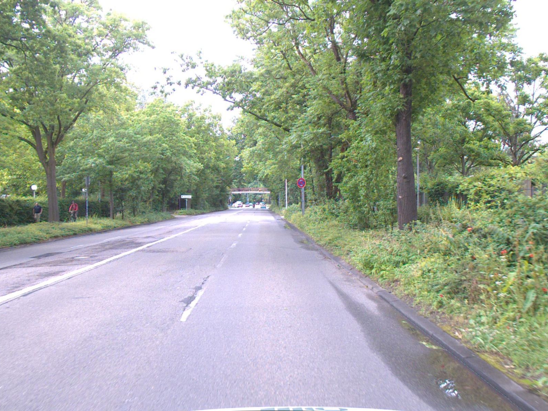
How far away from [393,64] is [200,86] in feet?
89.6

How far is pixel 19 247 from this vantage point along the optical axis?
2270cm

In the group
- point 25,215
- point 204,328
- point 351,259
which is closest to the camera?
point 204,328

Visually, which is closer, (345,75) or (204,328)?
(204,328)

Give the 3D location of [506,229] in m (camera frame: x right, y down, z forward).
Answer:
(2.89, 0.28, 6.89)

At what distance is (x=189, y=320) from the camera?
7152 millimetres

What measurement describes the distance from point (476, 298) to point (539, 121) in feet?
84.1

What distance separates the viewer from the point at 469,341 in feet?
19.0

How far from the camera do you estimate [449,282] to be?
7210 mm

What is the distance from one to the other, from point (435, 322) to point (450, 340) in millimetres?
887

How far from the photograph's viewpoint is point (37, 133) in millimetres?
30743

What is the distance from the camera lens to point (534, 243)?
6458 millimetres

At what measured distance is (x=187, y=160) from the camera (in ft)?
220

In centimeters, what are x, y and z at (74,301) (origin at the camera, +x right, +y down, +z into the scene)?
(-311, 142, 862)

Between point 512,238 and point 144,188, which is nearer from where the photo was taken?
point 512,238

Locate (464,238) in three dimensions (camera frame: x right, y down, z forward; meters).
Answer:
(2.57, 0.43, 7.48)

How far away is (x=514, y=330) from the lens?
5.75m

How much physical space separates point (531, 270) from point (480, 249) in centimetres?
61

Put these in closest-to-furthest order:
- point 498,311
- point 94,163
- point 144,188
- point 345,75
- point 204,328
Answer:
1. point 498,311
2. point 204,328
3. point 345,75
4. point 94,163
5. point 144,188

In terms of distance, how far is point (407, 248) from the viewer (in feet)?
33.5

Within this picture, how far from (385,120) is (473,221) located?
5.39m

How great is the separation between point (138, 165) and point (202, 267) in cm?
3475
